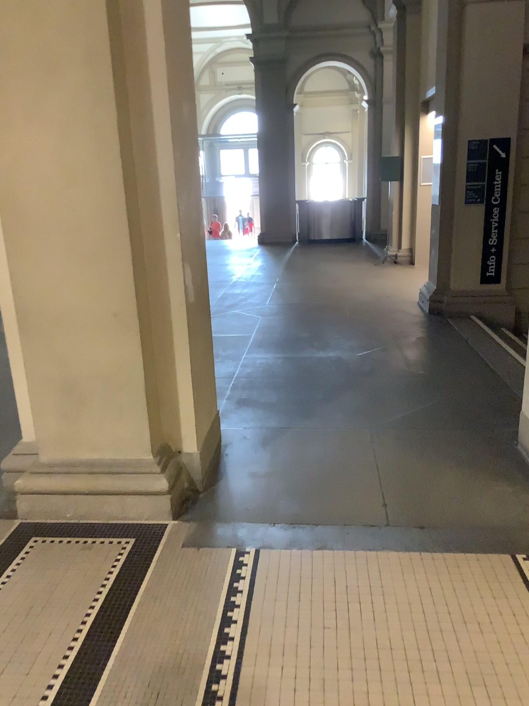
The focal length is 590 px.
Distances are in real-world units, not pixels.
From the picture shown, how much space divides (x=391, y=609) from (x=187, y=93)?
244 centimetres

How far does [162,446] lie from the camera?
2.85m

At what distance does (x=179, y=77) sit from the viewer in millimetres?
2738

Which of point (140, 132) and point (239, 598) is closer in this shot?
point (239, 598)

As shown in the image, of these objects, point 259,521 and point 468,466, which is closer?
point 259,521

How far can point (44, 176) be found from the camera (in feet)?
7.93

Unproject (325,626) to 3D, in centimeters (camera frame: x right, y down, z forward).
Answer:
(21, 98, 204)

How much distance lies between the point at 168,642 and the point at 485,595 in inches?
45.3

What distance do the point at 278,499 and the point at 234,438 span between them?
2.52 ft

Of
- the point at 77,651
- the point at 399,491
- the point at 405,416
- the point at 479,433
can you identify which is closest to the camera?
the point at 77,651

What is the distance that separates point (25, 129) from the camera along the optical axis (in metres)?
2.37

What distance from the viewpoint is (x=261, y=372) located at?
4.75 m

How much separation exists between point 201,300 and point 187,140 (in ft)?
2.61

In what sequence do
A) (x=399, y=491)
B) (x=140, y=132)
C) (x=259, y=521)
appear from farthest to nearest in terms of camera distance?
(x=399, y=491) > (x=259, y=521) > (x=140, y=132)

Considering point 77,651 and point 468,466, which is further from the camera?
point 468,466

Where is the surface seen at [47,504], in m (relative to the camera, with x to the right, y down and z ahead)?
(-1.03, 0.76, 2.79)

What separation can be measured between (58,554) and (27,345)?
926 millimetres

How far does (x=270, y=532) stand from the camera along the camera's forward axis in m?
2.62

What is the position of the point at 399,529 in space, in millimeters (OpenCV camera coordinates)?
(600, 811, 2584)

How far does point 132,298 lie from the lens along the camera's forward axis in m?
2.64

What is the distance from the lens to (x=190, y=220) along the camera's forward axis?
2945mm

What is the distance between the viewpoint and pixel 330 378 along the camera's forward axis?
4.60 meters

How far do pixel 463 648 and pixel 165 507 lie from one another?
4.52ft
